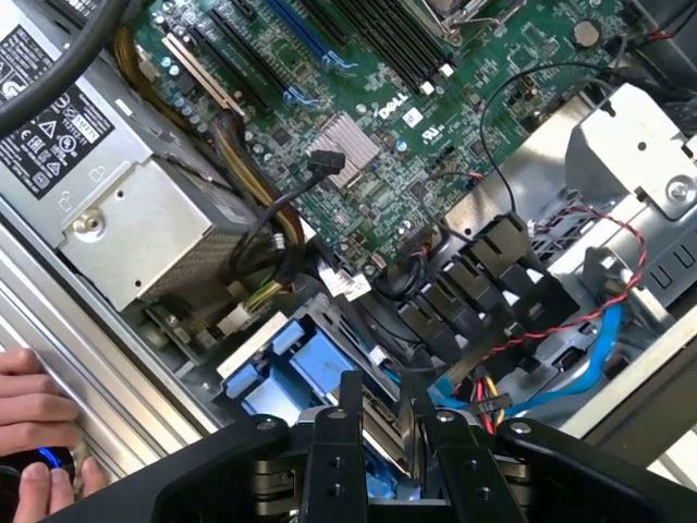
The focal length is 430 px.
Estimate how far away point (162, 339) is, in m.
0.220
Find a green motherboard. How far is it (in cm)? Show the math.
Pixel: (405, 131)
Opposite edges: (377, 29), (377, 270)
Size in the image = 270 - 29 = 241 px
Real size: about 19.4 cm
Depth = focal length * real size / size in the image = 430 * 19.4 / 241 = 34.6 cm
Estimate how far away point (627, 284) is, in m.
0.204
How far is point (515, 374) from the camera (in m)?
0.266
